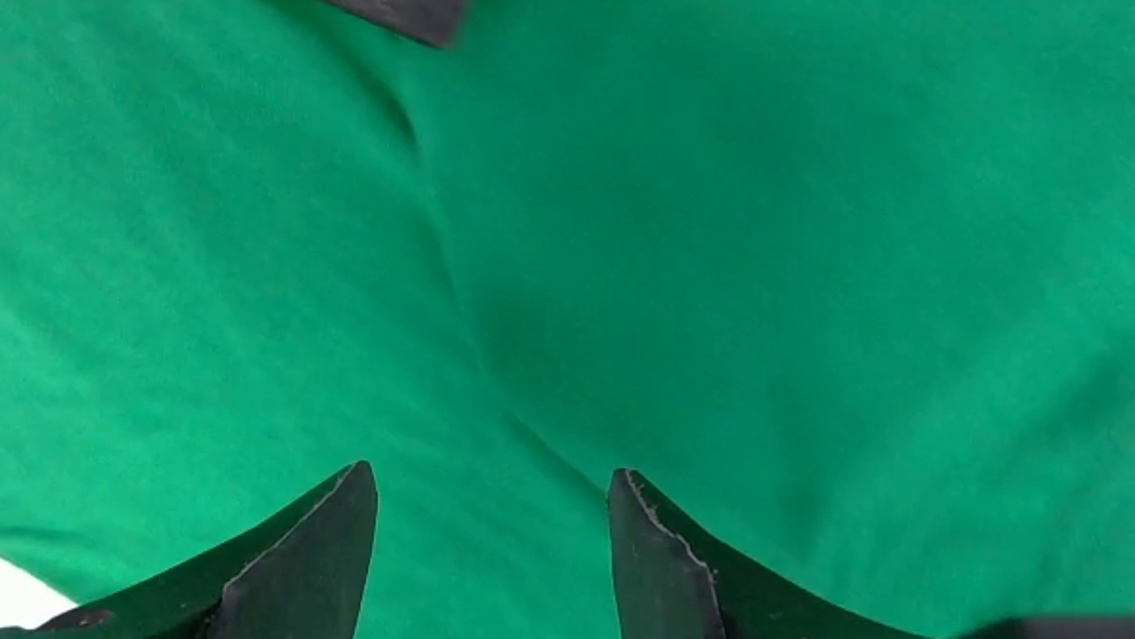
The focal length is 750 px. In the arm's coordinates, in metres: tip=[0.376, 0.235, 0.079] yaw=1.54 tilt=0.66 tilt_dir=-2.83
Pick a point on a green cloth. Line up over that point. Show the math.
Green cloth: pixel (748, 215)
Where the gripper would land: (550, 410)
Gap right in the image ≈ 0.045 m
Gap up in the image ≈ 0.051 m
Image right, in the arm's axes = (cos(yaw), sin(yaw)) = (cos(1.54), sin(1.54)) = (0.031, 1.000)
Image up, in the arm's axes = (-sin(yaw), cos(yaw)) = (-1.000, 0.031)
Move = gap right * image right + gap up * image up = 0.045 * (0.031, 1.000) + 0.051 * (-1.000, 0.031) = (-0.050, 0.047) m
New position = tip + move = (0.376, 0.235) + (-0.050, 0.047) = (0.326, 0.282) m
Distance to move = sqrt((-0.050)^2 + 0.047^2) = 0.069 m
Already lined up (within 0.02 m)? 0.069 >= 0.02, so no
